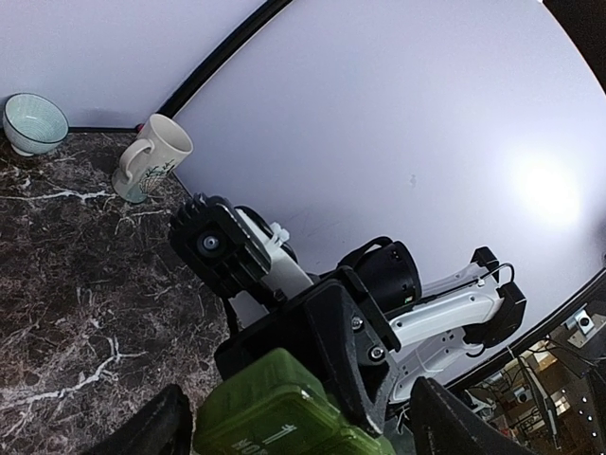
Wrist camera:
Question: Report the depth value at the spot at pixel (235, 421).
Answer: 3.1 inches.

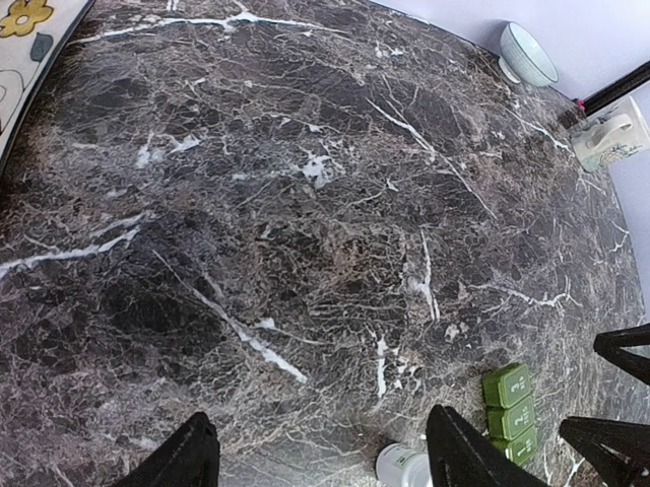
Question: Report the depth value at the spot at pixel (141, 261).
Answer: 7.0 inches.

